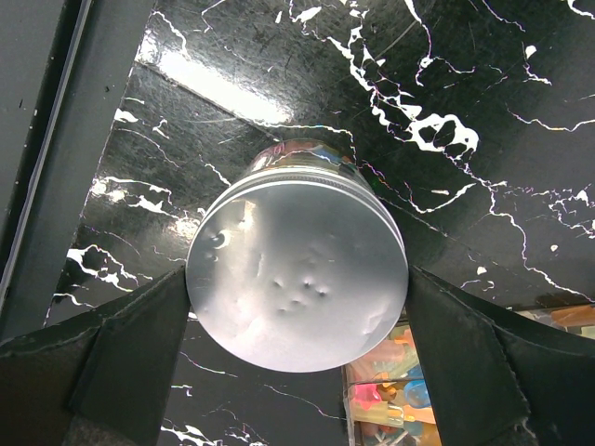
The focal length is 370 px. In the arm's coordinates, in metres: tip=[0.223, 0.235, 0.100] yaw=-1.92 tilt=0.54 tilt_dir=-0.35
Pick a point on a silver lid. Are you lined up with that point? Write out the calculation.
Silver lid: at (297, 269)
Spot straight below the gripper: (296, 274)
Gap right in the picture ≈ 0.001 m
Gap up in the picture ≈ 0.007 m
Picture right, in the arm's axes = (cos(yaw), sin(yaw)) = (cos(-1.92), sin(-1.92)) = (-0.342, -0.940)
Picture up, in the arm's axes = (-sin(yaw), cos(yaw)) = (0.940, -0.342)
Move = gap right × picture right + gap up × picture up = 0.001 × (-0.342, -0.940) + 0.007 × (0.940, -0.342) = (0.006, -0.003) m
Goal = tip + move = (0.223, 0.235) + (0.006, -0.003) = (0.229, 0.232) m
Distance to move = √(0.006² + (-0.003)²) = 0.007 m
Lined up (within 0.02 m)? 0.007 < 0.02, so yes
